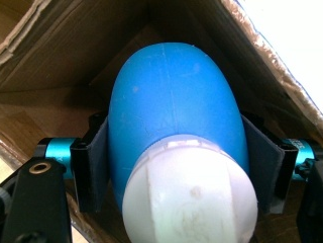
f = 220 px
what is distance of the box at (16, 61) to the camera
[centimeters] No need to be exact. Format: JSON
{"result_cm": 8}
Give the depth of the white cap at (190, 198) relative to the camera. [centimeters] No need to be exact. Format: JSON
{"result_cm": 6}
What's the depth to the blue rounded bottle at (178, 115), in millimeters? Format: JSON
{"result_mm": 81}
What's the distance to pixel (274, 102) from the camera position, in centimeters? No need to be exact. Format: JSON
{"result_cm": 10}
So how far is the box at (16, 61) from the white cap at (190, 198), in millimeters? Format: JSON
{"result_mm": 83}
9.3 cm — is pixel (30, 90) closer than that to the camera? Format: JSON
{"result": false}
